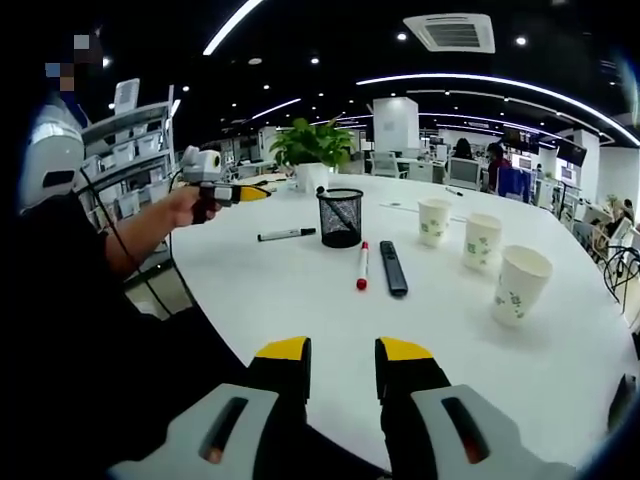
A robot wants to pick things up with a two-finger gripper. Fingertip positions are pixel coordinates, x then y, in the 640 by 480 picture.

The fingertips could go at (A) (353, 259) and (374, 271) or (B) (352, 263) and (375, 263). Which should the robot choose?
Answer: B

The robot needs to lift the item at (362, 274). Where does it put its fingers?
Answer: [[353, 263], [373, 264]]

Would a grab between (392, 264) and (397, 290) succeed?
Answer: No

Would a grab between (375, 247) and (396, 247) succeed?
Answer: No

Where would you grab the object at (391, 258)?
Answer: [[377, 266], [405, 265]]

